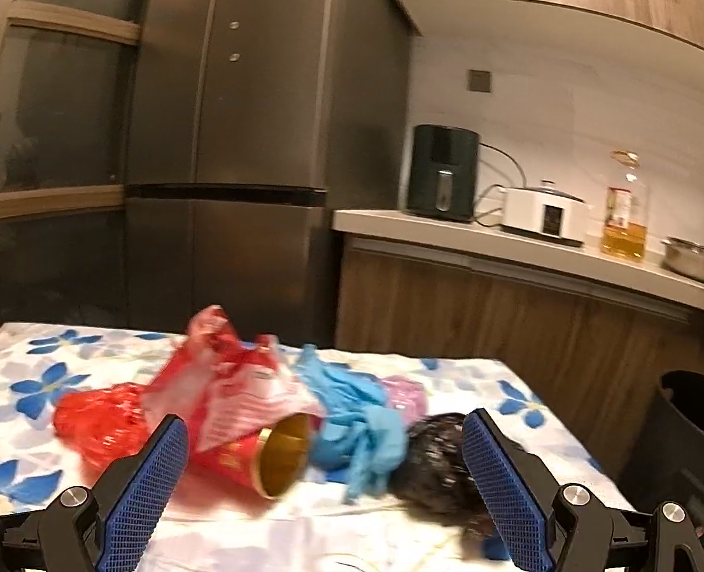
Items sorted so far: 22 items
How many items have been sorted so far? A total of 22 items have been sorted so far.
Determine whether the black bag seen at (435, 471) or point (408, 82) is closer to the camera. The black bag seen at (435, 471) is the nearer one.
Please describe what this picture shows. A two-jawed gripper faces a table with a floral cloth holding crumpled plastic bags, a red container and a blue glove-like item, with a refrigerator and a kitchen counter with appliances behind it.
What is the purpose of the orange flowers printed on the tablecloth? The flowers are blue and appear decorative.
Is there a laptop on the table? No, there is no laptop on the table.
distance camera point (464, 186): It's about 1.140 m away.
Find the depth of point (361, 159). That's 1.047 m.
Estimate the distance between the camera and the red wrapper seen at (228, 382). Maybe 0.196 m.
